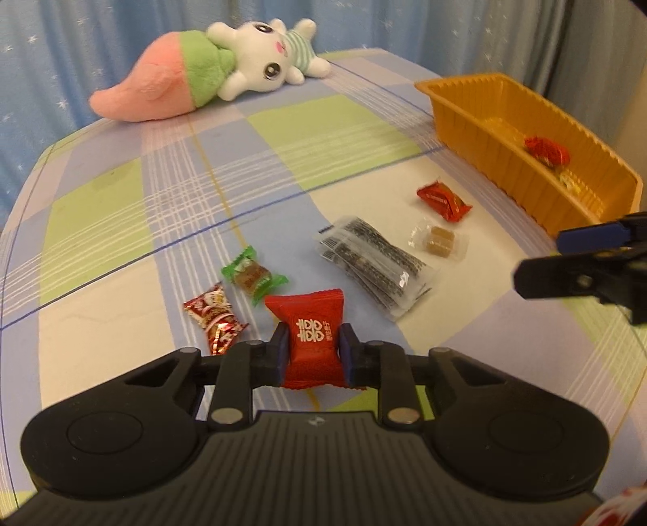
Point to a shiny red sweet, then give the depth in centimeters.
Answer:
[214, 320], 18.7 centimeters

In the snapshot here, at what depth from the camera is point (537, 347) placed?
0.177 meters

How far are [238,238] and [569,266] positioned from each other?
0.752ft

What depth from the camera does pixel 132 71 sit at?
0.314 meters

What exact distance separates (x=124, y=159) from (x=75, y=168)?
0.112 meters

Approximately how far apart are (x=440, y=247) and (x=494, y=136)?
0.120 metres

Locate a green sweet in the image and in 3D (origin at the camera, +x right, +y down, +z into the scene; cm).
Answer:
(254, 279), at (-4.3, 1.6, 20.7)

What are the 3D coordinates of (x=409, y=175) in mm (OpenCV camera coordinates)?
(94, -82, 289)

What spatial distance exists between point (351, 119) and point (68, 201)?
0.386 meters

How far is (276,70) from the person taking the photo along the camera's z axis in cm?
38.7

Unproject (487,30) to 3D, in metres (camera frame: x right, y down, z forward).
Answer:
(0.642, -0.850, 0.756)

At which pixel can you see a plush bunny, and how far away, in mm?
[210,67], 334 mm

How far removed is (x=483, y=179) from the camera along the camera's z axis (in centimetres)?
28.8

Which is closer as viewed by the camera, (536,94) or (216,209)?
(216,209)

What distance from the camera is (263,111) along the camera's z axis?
377 millimetres

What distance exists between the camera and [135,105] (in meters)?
0.341

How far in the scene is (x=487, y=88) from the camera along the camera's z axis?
326 millimetres

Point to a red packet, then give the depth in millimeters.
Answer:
(311, 336), 143 millimeters

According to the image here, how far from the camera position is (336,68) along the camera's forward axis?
48.0cm

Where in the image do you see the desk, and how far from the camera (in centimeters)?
(121,227), 25.9 centimeters

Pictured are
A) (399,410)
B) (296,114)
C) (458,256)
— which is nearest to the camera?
(399,410)

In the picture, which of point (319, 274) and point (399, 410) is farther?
point (319, 274)
